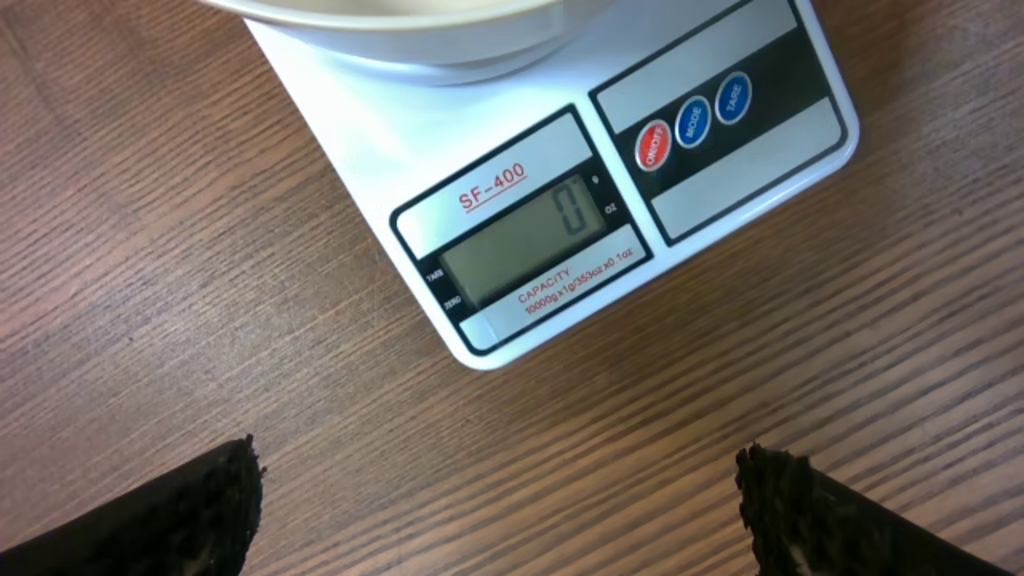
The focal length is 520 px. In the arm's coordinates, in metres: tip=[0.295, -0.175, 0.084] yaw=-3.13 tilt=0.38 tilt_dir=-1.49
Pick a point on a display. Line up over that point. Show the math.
Display: at (556, 221)
Where the gripper would land: (518, 363)
Offset right in the picture ≈ 0.012 m
Offset up in the picture ≈ 0.050 m
Picture right, in the arm's axes = (cos(yaw), sin(yaw)) = (cos(-3.13), sin(-3.13)) = (-1.000, -0.012)
Picture up, in the arm's axes = (-sin(yaw), cos(yaw)) = (0.012, -1.000)
Move = offset right × picture right + offset up × picture up = 0.012 × (-1.000, -0.012) + 0.050 × (0.012, -1.000) = (-0.011, -0.050) m
Goal = tip + move = (0.295, -0.175) + (-0.011, -0.050) = (0.284, -0.225) m
Distance to move = √((-0.011)² + (-0.050)²) = 0.051 m
Lined up before the move (within 0.02 m)? 0.051 ≥ 0.02, so no
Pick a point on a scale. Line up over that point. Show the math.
Scale: at (549, 178)
Where the gripper would land: (518, 363)
Offset right in the picture ≈ 0.010 m
Offset up in the picture ≈ 0.063 m
Picture right, in the arm's axes = (cos(yaw), sin(yaw)) = (cos(-3.13), sin(-3.13)) = (-1.000, -0.012)
Picture up, in the arm's axes = (-sin(yaw), cos(yaw)) = (0.012, -1.000)
Move = offset right × picture right + offset up × picture up = 0.010 × (-1.000, -0.012) + 0.063 × (0.012, -1.000) = (-0.009, -0.063) m
Goal = tip + move = (0.295, -0.175) + (-0.009, -0.063) = (0.286, -0.238) m
Distance to move = √((-0.009)² + (-0.063)²) = 0.064 m
Lined up before the move (within 0.02 m)? 0.064 ≥ 0.02, so no
